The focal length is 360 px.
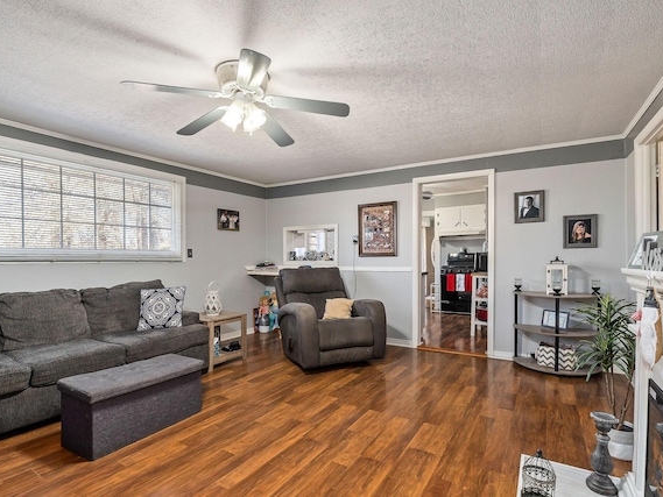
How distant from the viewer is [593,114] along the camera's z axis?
9.70 ft

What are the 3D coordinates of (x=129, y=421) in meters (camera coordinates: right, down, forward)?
(-1.25, 1.08, 2.27)

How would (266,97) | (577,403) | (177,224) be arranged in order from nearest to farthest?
(266,97), (577,403), (177,224)

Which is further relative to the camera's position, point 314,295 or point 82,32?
point 314,295

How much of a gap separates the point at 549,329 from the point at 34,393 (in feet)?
14.3

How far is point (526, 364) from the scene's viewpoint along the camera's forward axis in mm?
3632

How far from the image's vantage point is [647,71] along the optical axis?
7.33ft

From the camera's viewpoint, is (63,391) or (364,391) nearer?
(63,391)

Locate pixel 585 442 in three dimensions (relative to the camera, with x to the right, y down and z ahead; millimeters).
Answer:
(1586, 1214, 2213)

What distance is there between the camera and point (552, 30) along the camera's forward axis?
1.84 metres

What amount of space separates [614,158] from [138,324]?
196 inches

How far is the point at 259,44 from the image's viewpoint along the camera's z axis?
2.01 metres

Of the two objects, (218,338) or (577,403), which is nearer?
(577,403)

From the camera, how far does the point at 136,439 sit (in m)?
2.31

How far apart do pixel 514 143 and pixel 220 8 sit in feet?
10.5

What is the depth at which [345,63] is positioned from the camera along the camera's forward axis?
2190mm

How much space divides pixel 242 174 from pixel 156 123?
1.92 meters

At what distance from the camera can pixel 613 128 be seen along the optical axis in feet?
10.8

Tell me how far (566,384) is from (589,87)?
2.50 meters

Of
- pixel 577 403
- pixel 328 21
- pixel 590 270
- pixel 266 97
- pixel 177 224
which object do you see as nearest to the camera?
pixel 328 21

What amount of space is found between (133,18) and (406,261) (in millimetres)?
3749

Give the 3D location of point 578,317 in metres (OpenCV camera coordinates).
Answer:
(2.55, 0.71, 3.66)

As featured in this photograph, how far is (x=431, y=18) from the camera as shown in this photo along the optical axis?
1.76 m
